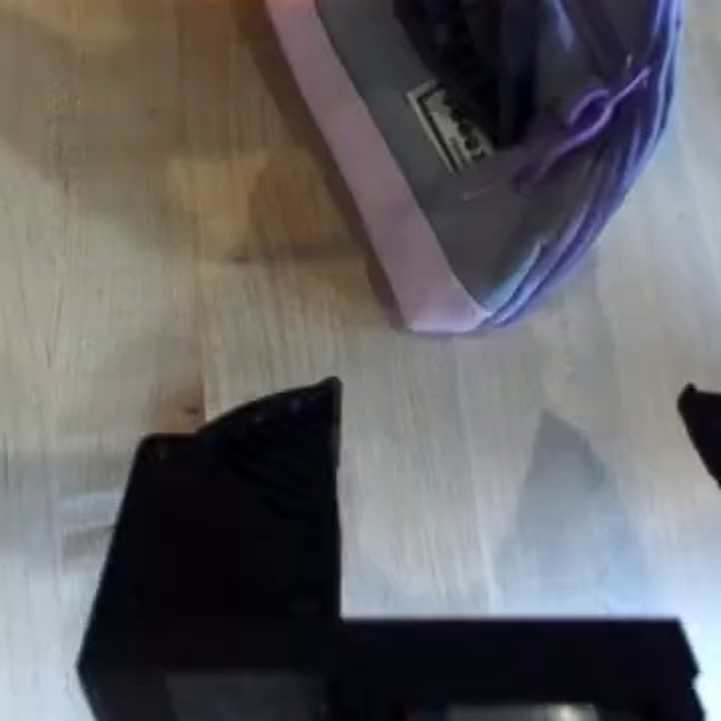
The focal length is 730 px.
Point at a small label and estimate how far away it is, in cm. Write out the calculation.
Position in the image: (461, 143)
Endpoints: (425, 85), (473, 163)
Size in the image = sqrt((473 - 425)^2 + (163 - 85)^2) = 92 px
Actual size ≈ 3.0 cm
Depth = focal length * actual size / size in the image = 730 * 3.0 / 92 = 23.8 cm
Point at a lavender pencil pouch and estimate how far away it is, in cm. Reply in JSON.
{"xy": [487, 101], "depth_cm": 21.8}
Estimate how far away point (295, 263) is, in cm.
26.2
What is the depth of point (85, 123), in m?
0.252
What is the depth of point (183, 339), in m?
0.247
